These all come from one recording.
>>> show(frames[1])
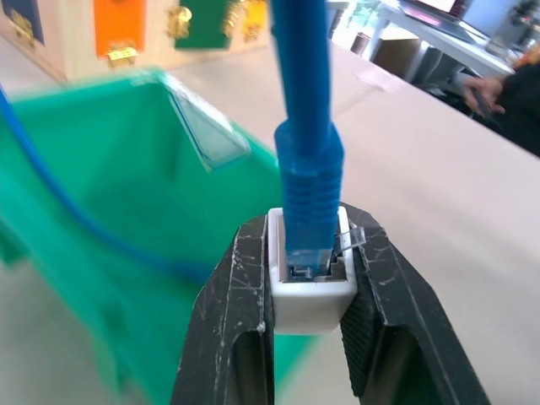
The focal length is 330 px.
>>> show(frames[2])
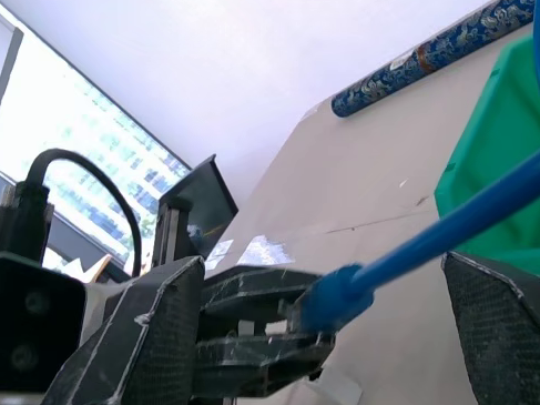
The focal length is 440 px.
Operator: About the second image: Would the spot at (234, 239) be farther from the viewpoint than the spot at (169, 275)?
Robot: Yes
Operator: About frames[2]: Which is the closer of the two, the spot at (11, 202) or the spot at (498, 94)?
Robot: The spot at (11, 202)
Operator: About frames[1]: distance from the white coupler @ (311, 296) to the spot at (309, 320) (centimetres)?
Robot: About 1.0cm
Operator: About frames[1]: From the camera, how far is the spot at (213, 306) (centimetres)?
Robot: About 6.1cm
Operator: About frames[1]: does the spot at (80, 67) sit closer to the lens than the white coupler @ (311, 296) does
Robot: No
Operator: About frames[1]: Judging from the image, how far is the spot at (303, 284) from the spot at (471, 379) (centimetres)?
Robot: About 3.2cm
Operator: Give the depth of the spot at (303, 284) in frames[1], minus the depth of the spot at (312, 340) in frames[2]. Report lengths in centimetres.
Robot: -4.8cm
